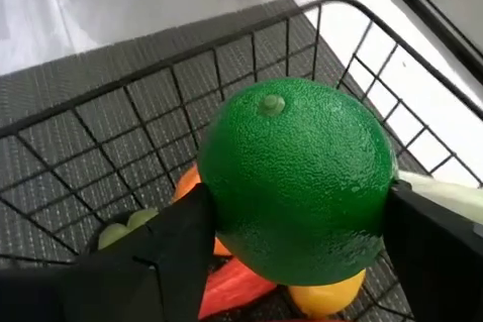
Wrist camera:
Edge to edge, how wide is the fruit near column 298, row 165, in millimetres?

56 mm.

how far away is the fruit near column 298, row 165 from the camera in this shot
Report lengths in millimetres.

86 mm.

